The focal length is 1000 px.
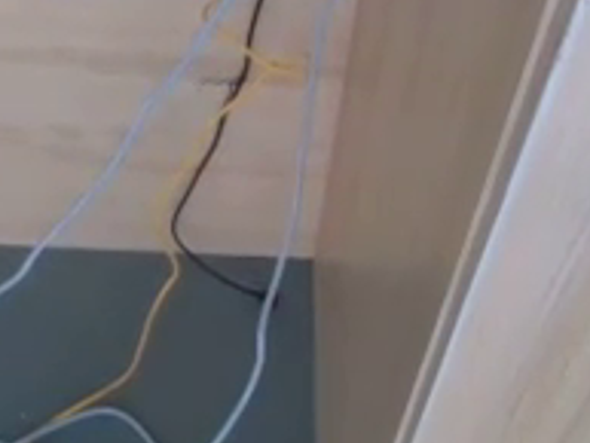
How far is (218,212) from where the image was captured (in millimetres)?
1227

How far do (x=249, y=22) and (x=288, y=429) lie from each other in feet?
1.487

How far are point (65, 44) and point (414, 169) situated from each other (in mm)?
543

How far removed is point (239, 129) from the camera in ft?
3.671

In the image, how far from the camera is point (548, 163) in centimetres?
41.6

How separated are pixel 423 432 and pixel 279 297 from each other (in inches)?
25.57

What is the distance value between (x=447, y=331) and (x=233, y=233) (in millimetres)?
755

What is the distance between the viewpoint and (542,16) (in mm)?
368

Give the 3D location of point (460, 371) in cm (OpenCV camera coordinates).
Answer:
(8.7, 7.9, 54.4)

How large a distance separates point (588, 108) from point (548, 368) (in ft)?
0.631

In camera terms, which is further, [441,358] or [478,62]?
[441,358]

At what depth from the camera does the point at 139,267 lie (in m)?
1.254

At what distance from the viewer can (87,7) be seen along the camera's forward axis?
998 millimetres

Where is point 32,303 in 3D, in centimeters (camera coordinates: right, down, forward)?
(-30.9, 9.8, 122.2)

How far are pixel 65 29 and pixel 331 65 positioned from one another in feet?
0.888

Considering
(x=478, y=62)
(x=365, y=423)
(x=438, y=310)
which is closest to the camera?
(x=478, y=62)

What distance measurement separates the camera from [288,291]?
4.094ft

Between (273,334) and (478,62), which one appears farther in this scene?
(273,334)

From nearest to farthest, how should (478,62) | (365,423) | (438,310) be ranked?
(478,62) < (438,310) < (365,423)

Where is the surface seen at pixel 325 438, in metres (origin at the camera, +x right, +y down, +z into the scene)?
(0.032, 0.217, 1.040)

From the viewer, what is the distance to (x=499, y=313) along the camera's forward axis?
50.1 cm

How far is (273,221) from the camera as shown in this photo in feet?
4.069

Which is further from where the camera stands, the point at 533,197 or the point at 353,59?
the point at 353,59
